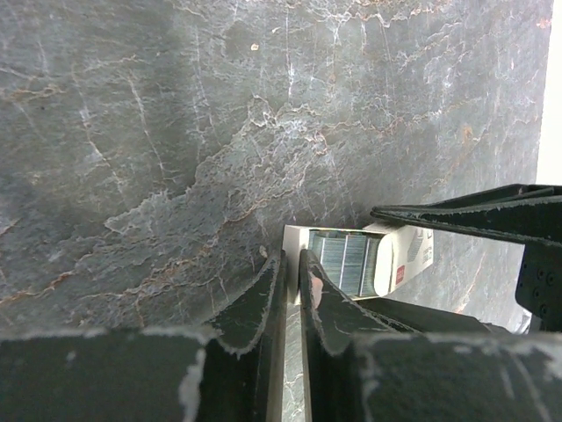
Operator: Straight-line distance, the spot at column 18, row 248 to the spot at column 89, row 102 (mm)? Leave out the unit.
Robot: 39
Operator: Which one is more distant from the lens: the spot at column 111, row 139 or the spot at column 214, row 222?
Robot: spot at column 214, row 222
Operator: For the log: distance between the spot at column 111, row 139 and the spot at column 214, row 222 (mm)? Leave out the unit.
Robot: 42
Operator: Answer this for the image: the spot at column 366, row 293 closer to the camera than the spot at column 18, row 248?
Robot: Nope
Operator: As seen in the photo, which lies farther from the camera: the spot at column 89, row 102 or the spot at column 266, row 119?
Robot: spot at column 266, row 119
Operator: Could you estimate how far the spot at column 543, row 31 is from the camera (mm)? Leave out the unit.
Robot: 408
